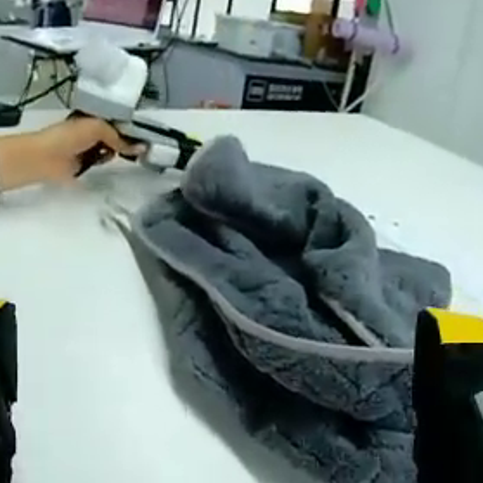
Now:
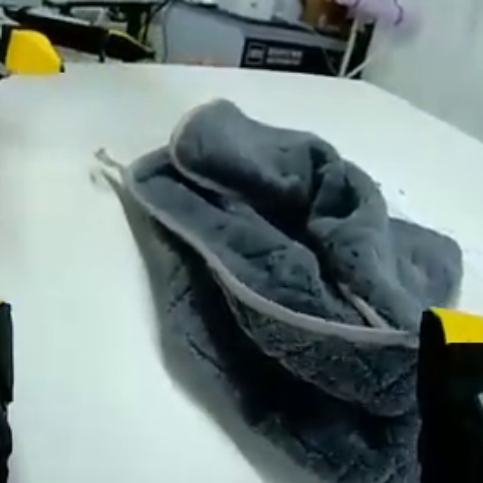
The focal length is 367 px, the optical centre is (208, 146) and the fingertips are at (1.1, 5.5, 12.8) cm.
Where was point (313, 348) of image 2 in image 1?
[299, 364]
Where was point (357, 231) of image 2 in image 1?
[347, 258]
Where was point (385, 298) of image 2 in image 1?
[372, 315]
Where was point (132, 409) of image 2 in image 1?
[142, 424]
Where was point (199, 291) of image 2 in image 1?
[203, 322]
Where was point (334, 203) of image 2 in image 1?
[328, 235]
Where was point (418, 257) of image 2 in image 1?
[405, 283]
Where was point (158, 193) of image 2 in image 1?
[163, 236]
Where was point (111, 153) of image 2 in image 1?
[119, 199]
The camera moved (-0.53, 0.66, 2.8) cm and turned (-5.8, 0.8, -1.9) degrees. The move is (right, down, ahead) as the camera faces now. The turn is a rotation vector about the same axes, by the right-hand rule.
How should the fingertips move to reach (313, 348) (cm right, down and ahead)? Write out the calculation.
Match in image 1: (299, 364)
Lens distortion: large, but it has little effect on this depth
With the camera's turn undone = (299, 364) rotated by (5.8, -0.8, 1.9) degrees = (283, 318)
Shift in x = 283 − 313 = -30 px
Pixels from centre = 283 − 208 = 75 px
Depth = (focal length × move right − pixels from centre × move ahead) ÷ shift = (367 × (-0.53) − 75 × 2.8) ÷ (-30) = (-194.51 − 210) ÷ (-30) = -404.51 ÷ (-30) = 13.5 cm
Right of the camera ≈ 4.5 cm
Down from the camera ≈ 8.7 cm
Offset = (right, down, depth) − fingertips = (4.5, 8.7, 13.5) − (1.1, 5.5, 12.8) = (3.4, 3.2, 0.7) cm
Would the fingertips close on that exact spot? no
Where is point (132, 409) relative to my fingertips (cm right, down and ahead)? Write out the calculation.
Match in image 1: (142, 424)
Lens distortion: too large to triangulate
Depth ≈ 13.8 cm
Right of the camera ≈ -3.6 cm
Down from the camera ≈ 12.4 cm
Offset = (right, down, depth) − fingertips = (-3.6, 12.4, 13.8) − (1.1, 5.5, 12.8) = (-4.7, 6.9, 1.0) cm
Would the fingertips close on that exact spot? no
